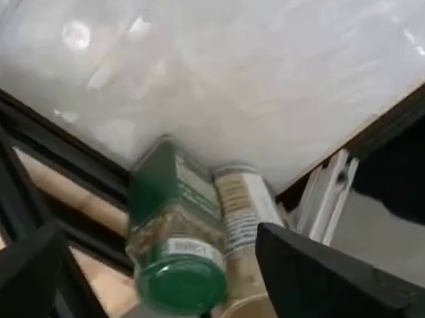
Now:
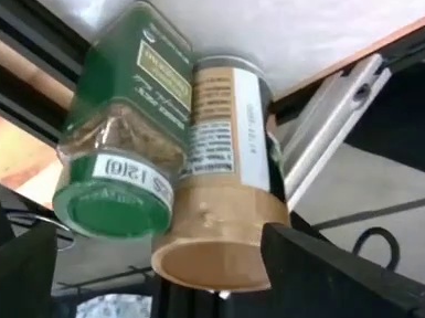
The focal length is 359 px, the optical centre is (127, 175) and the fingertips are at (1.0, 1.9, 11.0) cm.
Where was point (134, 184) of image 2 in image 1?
[199, 255]
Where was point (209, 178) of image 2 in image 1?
[248, 251]
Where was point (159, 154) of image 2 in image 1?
[207, 238]
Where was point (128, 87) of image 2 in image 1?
[176, 192]
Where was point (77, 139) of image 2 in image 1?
[143, 236]
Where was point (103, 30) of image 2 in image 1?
[139, 160]
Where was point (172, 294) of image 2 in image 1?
out of view
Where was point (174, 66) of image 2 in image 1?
[200, 177]
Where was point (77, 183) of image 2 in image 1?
[153, 264]
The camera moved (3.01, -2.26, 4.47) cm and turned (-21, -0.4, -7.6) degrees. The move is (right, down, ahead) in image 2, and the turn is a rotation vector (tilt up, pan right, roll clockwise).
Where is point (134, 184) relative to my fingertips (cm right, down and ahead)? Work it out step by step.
In image 1: (199, 255)
Lens distortion: small
With the camera's turn undone = (199, 255) rotated by (21, 0.4, 7.6) degrees = (198, 131)
Disparity in x = 198 - 134 = 64 px
Pixels from centre = 198 - 127 = 71 px
Depth = (focal length * move right - pixels from centre * move ahead) / disparity = (359 * 3.01 - 71 * 4.47) / 64 = (1080.59 - 317.37) / 64 = 763.22 / 64 = 11.9 cm
Right of the camera = (x - centre x) * depth / focal length = (134 - 127) * 11.9 / 359 = 0.2 cm
Down from the camera = (y - centre y) * depth / focal length = (184 - 175) * 11.9 / 359 = 0.3 cm
Offset = (right, down, depth) - fingertips = (0.2, 0.3, 11.9) - (1.0, 1.9, 11.0) = (-0.8, -1.6, 0.9) cm
Would the fingertips close on that exact spot? maybe
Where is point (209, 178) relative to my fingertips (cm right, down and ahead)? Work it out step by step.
In image 1: (248, 251)
Lens distortion: small
With the camera's turn undone = (248, 251) rotated by (21, 0.4, 7.6) degrees = (246, 134)
Disparity in y = 134 - 178 = -44 px
Pixels from centre = 134 - 175 = -41 px
Depth = (focal length * move down - pixels from centre * move ahead) / disparity = (359 * (-2.26) - (-41) * 4.47) / (-44) = (-811.34 - (-183.27)) / (-44) = -628.07 / (-44) = 14.3 cm
Right of the camera = (x - centre x) * depth / focal length = (209 - 127) * 14.3 / 359 = 3.3 cm
Down from the camera = (y - centre y) * depth / focal length = (178 - 175) * 14.3 / 359 = 0.1 cm
Offset = (right, down, depth) - fingertips = (3.3, 0.1, 14.3) - (1.0, 1.9, 11.0) = (2.3, -1.8, 3.3) cm
Would the fingertips close on that exact spot? no
